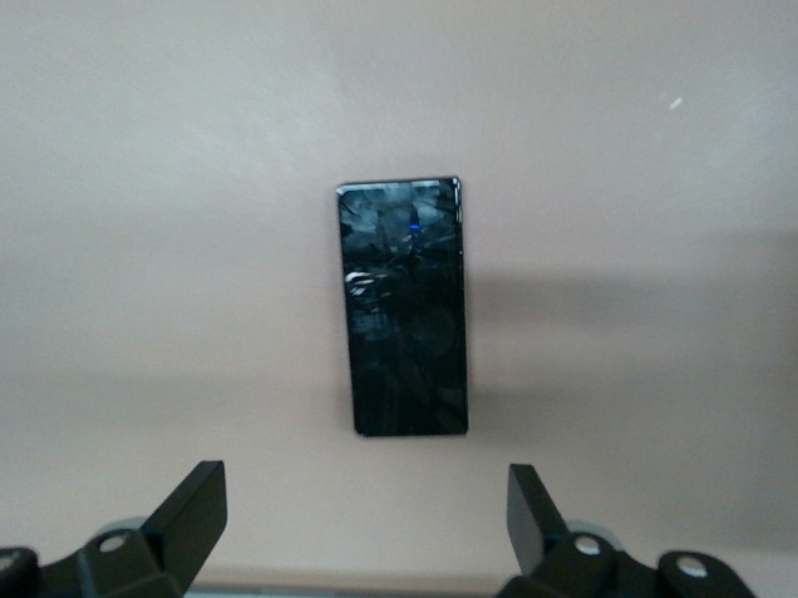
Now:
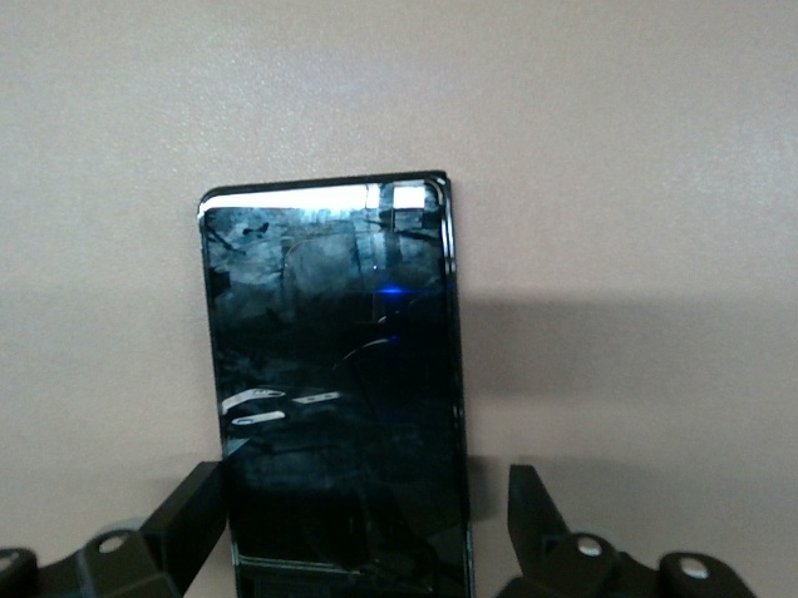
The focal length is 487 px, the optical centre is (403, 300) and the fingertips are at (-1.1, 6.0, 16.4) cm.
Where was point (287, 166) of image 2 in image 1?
[377, 170]
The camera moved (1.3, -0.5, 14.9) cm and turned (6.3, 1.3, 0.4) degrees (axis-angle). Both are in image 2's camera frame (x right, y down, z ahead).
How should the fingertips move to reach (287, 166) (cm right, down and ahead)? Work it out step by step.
Match in image 1: (377, 170)
Lens distortion: small
Corrected for the turn = (377, 170) rotated by (-6.3, -1.3, -0.4) degrees = (366, 226)
Disparity in x = 366 - 287 = 79 px
Pixels from centre = 366 - 403 = -37 px
Depth = (focal length * move right - pixels from centre * move ahead) / disparity = (487 * 1.3 - (-37) * 14.9) / 79 = (633.1 - (-551.3)) / 79 = 1184.4 / 79 = 15.0 cm
Right of the camera = (x - centre x) * depth / focal length = (287 - 403) * 15.0 / 487 = -3.6 cm
Down from the camera = (y - centre y) * depth / focal length = (166 - 300) * 15.0 / 487 = -4.1 cm
From the fingertips = (right, down, depth) - fingertips = (-3.6, -4.1, 15.0) - (-1.1, 6.0, 16.4) = (-2.5, -10.1, -1.4) cm
Would the fingertips close on that exact spot? no
